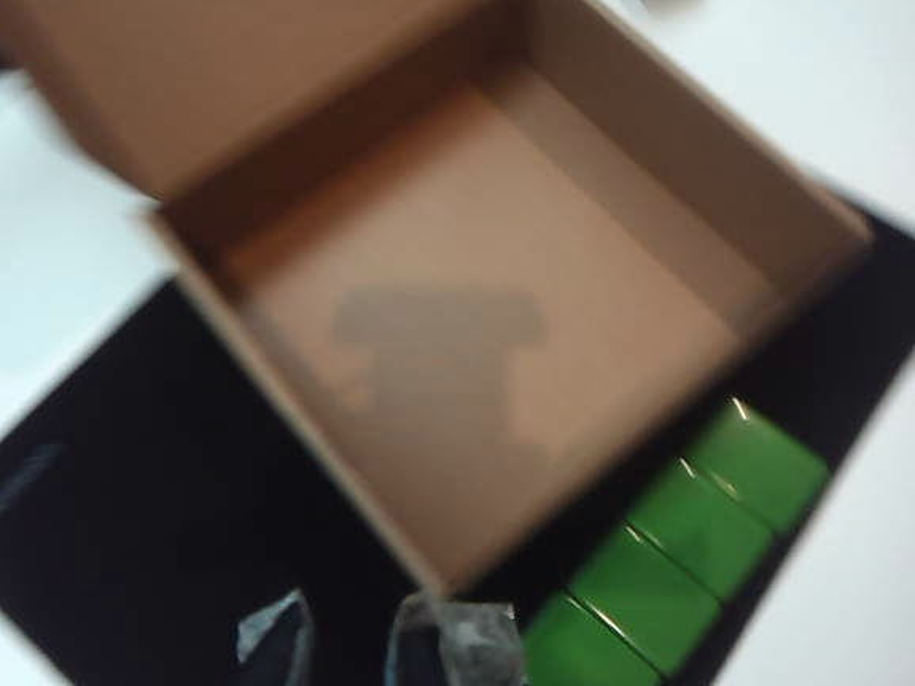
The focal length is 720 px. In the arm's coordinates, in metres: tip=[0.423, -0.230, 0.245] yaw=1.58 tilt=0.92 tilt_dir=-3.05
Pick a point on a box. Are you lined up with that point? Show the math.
Box: pixel (475, 234)
Going straight down, the gripper lands at: (449, 653)
Error right in the picture: about 0.013 m
Error up in the picture: about 0.180 m
Picture right, in the arm's axes = (cos(yaw), sin(yaw)) = (cos(1.58), sin(1.58)) = (-0.009, 1.000)
Picture up, in the arm's axes = (-sin(yaw), cos(yaw)) = (-1.000, -0.009)
Move = error right * picture right + error up * picture up = 0.013 * (-0.009, 1.000) + 0.180 * (-1.000, -0.009) = (-0.180, 0.011) m
Goal = tip + move = (0.423, -0.230) + (-0.180, 0.011) = (0.243, -0.219) m
Distance to move = sqrt((-0.180)^2 + 0.011^2) = 0.180 m
Lined up (within 0.02 m)? 0.180 >= 0.02, so no
